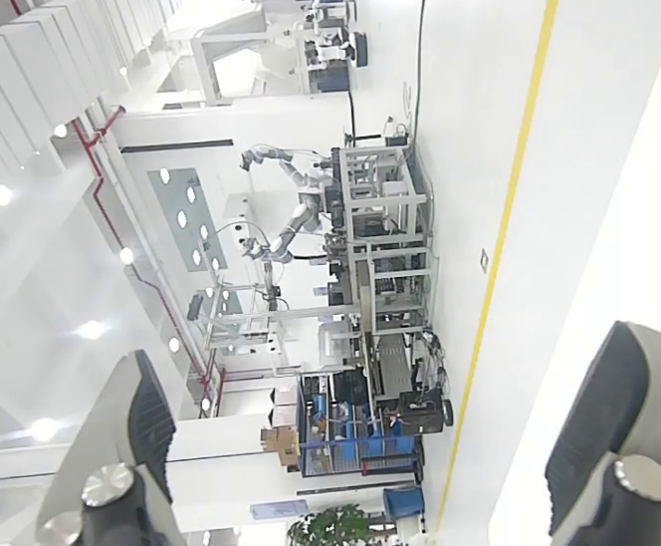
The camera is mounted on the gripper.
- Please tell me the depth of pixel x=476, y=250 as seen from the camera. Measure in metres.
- Estimated at 2.983 m.
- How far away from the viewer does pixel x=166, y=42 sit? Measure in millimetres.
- Estimated at 6730 mm.
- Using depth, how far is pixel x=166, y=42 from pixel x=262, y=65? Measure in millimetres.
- My estimate is 1376 mm.
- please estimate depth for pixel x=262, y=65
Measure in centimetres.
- That's 652.5 cm.
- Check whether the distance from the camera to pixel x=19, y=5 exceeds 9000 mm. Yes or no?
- No
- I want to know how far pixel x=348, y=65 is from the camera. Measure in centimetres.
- It's roughly 653.2 cm from the lens.
